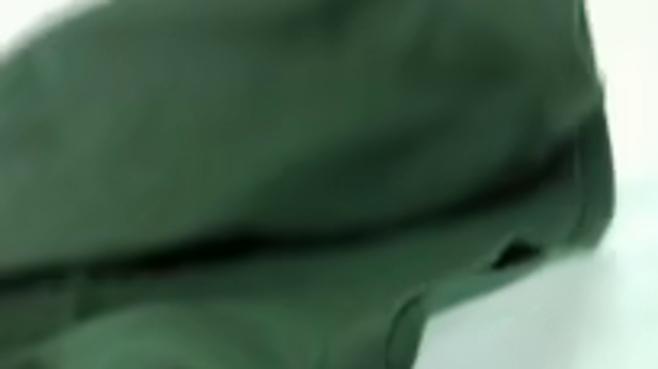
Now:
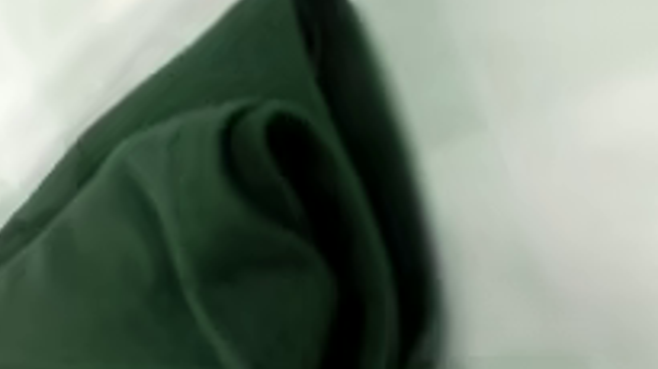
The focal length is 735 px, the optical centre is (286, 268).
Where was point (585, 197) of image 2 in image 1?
out of view
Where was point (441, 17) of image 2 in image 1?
out of view
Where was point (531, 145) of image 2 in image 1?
out of view
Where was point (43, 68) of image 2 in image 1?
out of view
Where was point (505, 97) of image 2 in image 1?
out of view
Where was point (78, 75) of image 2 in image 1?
out of view
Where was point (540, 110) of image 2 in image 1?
out of view
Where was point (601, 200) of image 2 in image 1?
out of view
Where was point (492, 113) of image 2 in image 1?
out of view
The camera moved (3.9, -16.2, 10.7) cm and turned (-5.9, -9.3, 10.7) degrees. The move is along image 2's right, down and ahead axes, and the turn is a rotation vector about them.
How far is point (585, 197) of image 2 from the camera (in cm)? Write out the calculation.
Match in image 1: out of view, so can't triangulate
Depth by eye ≈ 11.7 cm
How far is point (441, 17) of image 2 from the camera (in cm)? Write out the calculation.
Match in image 1: out of view, so can't triangulate
Depth by eye ≈ 11.9 cm
